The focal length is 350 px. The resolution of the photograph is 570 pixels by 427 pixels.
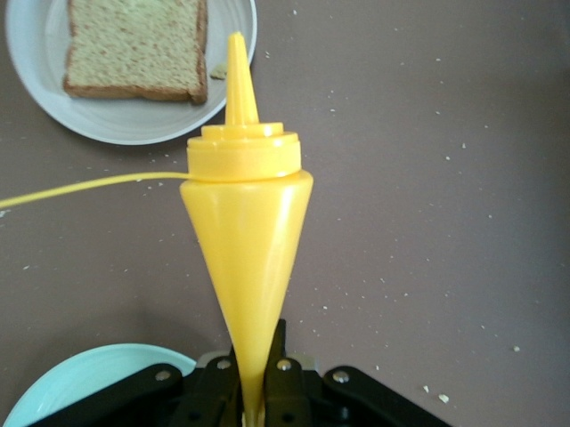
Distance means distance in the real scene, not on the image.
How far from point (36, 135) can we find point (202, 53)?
0.163 metres

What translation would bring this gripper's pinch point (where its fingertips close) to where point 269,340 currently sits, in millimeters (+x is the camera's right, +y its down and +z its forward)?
(5, -16, -45)

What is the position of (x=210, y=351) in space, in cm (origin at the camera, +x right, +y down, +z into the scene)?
(-6.5, 11.6, 29.0)

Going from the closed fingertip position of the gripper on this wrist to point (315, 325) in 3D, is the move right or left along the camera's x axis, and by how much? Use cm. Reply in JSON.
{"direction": "right", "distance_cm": 3.5}

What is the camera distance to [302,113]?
1.006 ft

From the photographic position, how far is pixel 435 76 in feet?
1.024

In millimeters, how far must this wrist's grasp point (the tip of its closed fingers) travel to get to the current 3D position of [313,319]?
140

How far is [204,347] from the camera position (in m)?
0.290

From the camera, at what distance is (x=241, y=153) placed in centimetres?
10.1

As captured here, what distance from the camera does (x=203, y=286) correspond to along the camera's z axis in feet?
0.965

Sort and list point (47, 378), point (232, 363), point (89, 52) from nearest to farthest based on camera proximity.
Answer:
1. point (232, 363)
2. point (47, 378)
3. point (89, 52)

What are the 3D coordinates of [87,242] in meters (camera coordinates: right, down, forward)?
(-0.172, 0.024, 0.295)

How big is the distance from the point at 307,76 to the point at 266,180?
0.236 meters

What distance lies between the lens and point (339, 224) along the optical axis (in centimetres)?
30.2

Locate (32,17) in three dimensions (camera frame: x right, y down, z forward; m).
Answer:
(-0.210, -0.163, 0.282)

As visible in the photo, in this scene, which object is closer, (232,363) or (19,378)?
(232,363)

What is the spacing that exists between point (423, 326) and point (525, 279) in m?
0.102

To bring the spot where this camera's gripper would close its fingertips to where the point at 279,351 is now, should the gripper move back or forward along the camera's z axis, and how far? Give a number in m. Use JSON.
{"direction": "back", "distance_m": 0.035}

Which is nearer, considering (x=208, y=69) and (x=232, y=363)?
(x=232, y=363)

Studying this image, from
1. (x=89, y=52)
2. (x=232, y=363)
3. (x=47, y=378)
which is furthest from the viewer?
(x=89, y=52)

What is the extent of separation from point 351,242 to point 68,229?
0.245 metres

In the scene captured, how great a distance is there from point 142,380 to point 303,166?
8.91 inches

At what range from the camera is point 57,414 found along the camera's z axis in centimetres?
9.3

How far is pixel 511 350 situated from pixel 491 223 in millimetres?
112

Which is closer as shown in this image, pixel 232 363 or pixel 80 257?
pixel 232 363

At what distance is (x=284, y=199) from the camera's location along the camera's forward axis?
0.341ft

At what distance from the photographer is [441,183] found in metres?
0.306
